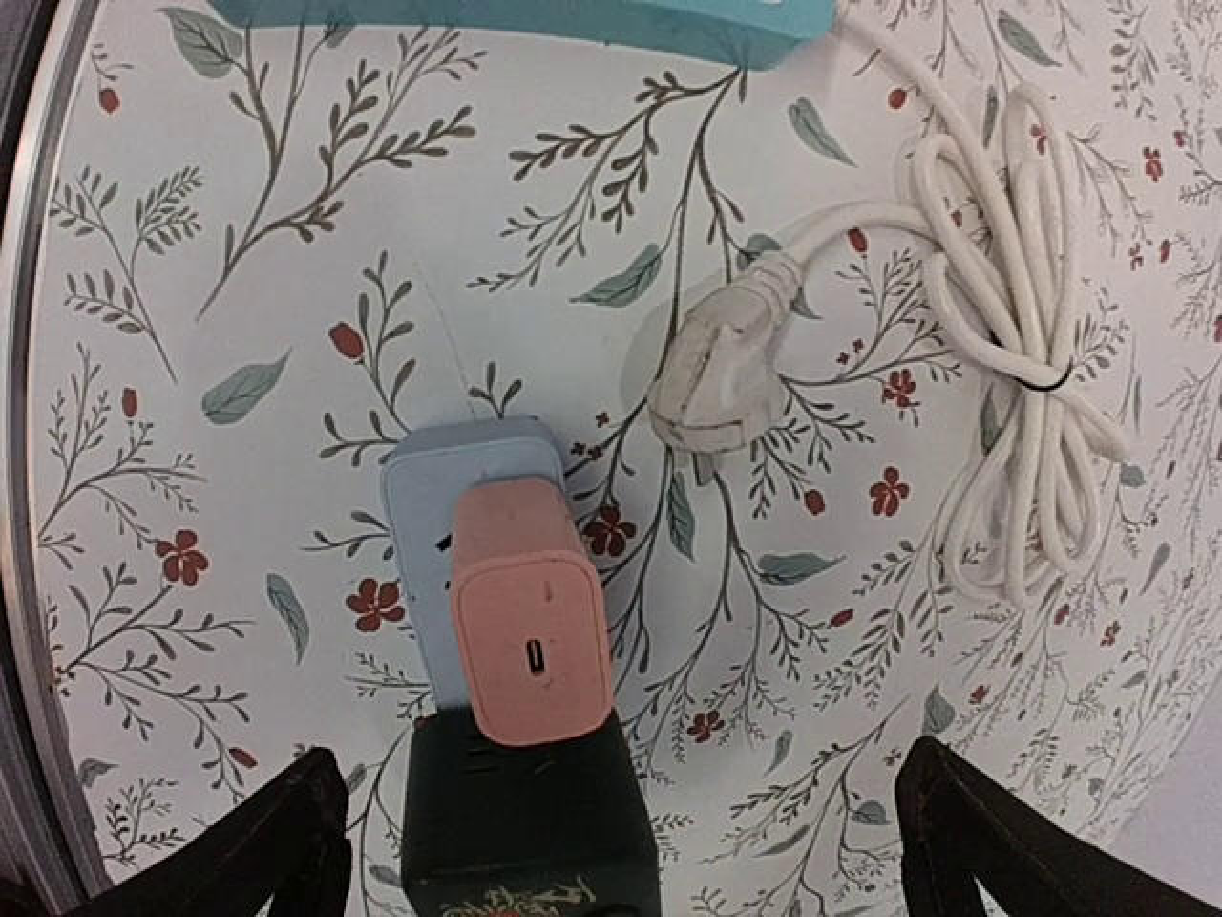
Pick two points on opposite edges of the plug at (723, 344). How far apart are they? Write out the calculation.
Physical size ≈ 4.3 cm
Endpoints: (708, 455), (732, 283)
Size in pixels = sqrt((732 - 708)^2 + (455 - 283)^2) = 174 px
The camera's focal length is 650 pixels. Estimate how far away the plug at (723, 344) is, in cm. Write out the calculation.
Depth = focal length * physical size / size in pixels = 650 * 4.3 / 174 = 16.1 cm
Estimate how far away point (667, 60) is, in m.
0.154
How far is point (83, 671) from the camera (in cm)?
16.7
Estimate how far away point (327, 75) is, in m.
0.138
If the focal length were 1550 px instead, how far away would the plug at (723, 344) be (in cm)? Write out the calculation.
Depth = focal length * physical size / size in pixels = 1550 * 4.3 / 174 = 38.3 cm
